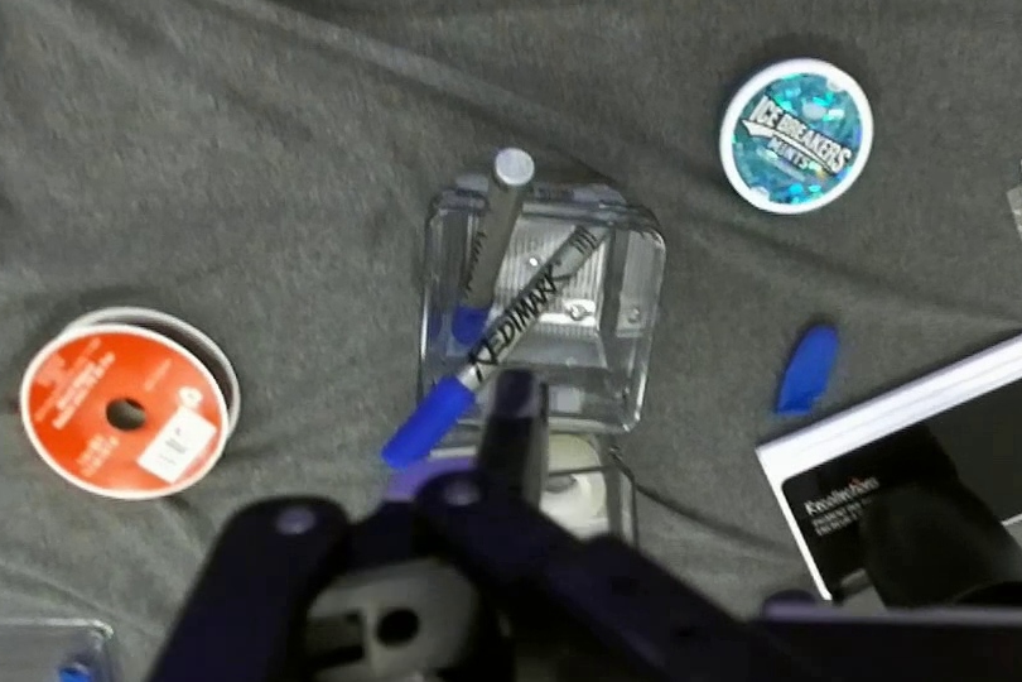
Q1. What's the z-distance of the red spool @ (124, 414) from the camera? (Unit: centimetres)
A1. 48.1

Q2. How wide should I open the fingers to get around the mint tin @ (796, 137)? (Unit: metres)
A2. 0.078

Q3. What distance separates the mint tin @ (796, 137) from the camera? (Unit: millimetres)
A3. 465

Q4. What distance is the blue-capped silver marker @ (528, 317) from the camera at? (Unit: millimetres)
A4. 419

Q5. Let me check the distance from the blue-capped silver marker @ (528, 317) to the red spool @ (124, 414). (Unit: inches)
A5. 9.1

